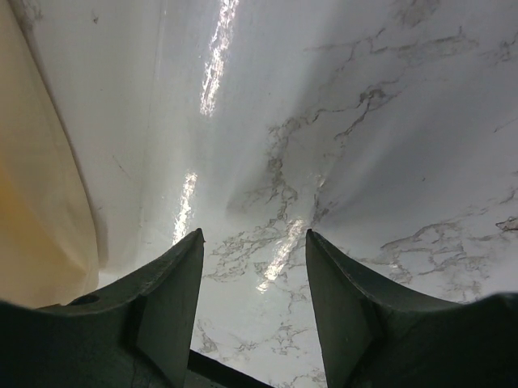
> How far forward along the gripper's axis does the pale yellow-cream cloth t-shirt near (x=49, y=262) sit relative to the gripper's fingertips, in m? Digits only.
0.009
> What is the lateral distance, with direction, from the gripper tips to the pale yellow-cream cloth t-shirt near (x=49, y=262), in m? Digits only. Use signs: + is right.
-0.120
